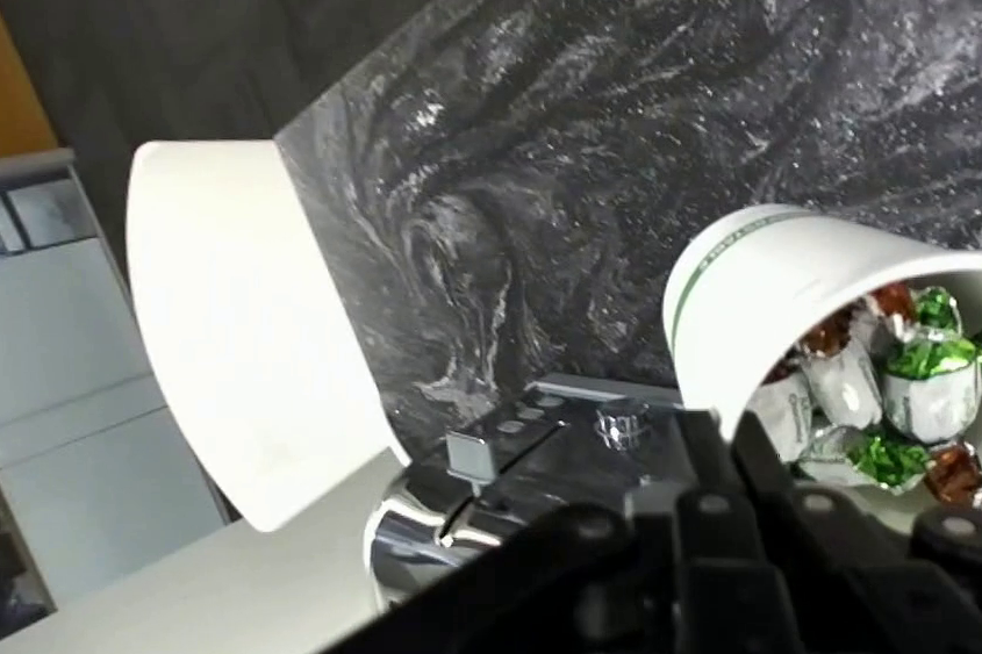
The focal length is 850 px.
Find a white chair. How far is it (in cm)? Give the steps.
Pixel: (244, 325)
Edges: (166, 142), (315, 500)
Size in pixels = sqrt((315 - 166)^2 + (500 - 142)^2) = 388 px
Physical size: about 42.4 cm
Depth = focal length * physical size / size in pixels = 850 * 42.4 / 388 = 92.9 cm
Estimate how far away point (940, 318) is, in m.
0.20
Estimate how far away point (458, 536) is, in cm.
40.8
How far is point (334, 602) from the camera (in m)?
1.40
